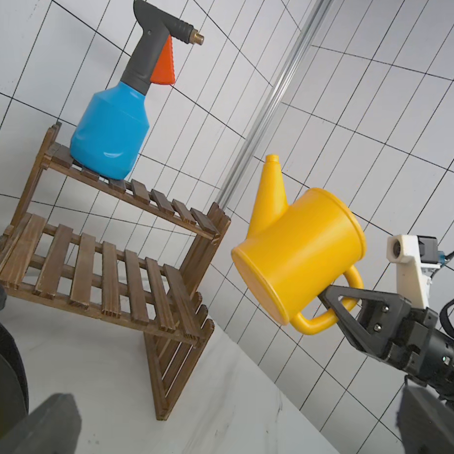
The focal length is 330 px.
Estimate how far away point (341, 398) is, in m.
0.74
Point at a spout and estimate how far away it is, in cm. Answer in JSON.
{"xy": [272, 195], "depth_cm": 37.4}
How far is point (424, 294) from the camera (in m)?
0.34
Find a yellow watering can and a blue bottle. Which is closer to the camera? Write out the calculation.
Yellow watering can: at (304, 244), depth ≈ 33.2 cm
Blue bottle: at (111, 130), depth ≈ 46.8 cm
Compare the depths: 33.2 < 46.8
Answer: yellow watering can
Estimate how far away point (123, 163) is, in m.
0.50
